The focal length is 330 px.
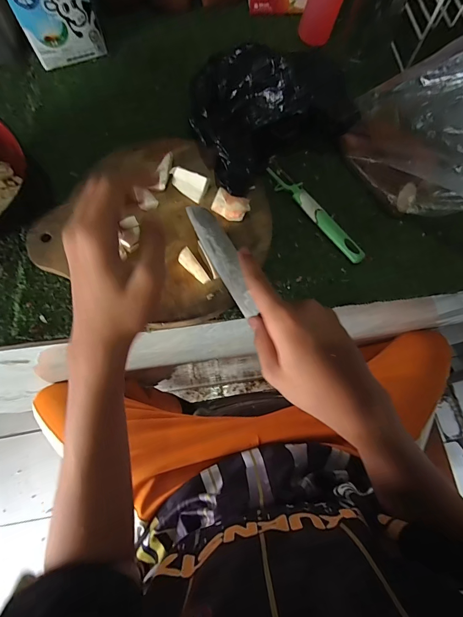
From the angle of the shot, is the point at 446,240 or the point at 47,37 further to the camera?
the point at 47,37

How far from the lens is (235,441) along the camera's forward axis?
0.526 meters

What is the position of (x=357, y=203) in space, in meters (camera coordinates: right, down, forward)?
(0.155, -0.130, 0.401)

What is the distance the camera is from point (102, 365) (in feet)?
0.785

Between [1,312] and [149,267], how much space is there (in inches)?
9.20

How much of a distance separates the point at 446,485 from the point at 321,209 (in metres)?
0.308

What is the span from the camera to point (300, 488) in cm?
37.4

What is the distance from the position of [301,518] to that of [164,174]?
38.2 centimetres

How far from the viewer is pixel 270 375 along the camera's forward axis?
27.2 cm

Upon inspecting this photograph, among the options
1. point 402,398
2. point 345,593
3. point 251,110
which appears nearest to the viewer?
point 345,593

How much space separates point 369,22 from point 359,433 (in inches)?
23.32

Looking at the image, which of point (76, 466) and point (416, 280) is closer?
point (76, 466)

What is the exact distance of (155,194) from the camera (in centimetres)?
38.0

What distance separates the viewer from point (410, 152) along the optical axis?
1.132ft

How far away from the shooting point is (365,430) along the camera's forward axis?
23.5cm

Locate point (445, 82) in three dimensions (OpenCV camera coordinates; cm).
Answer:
(20.3, -21.4, 30.9)

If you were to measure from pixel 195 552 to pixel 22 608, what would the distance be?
134mm

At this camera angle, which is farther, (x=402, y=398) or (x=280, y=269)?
(x=402, y=398)

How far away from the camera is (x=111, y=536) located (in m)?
0.261

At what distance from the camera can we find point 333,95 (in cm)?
36.7

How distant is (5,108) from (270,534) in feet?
2.037

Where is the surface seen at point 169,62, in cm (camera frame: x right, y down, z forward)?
(-9.0, -35.6, 47.2)

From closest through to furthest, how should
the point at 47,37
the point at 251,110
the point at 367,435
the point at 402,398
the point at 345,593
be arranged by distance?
the point at 345,593 < the point at 367,435 < the point at 251,110 < the point at 47,37 < the point at 402,398
